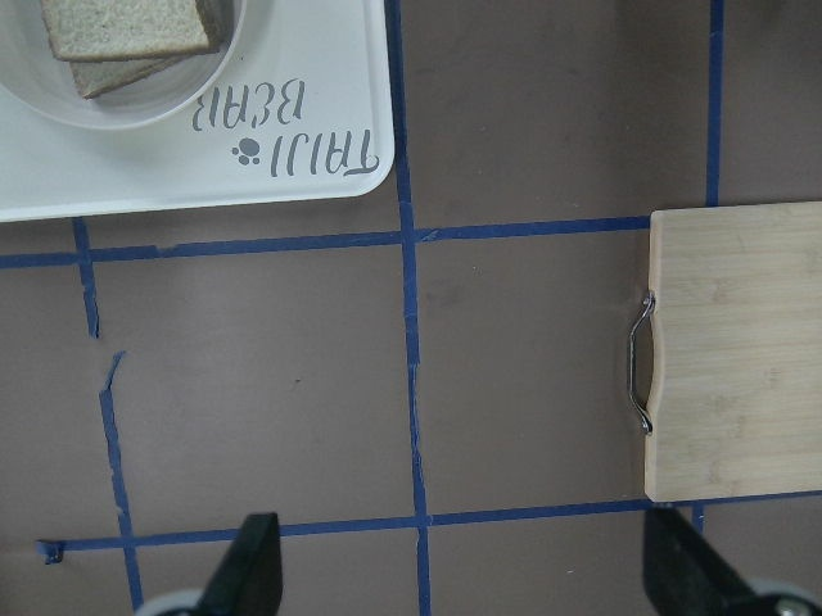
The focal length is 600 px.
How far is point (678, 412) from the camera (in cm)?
47.7
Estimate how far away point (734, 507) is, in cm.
51.2
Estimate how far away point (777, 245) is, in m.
0.455
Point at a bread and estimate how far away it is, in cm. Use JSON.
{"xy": [122, 25], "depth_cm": 39.0}
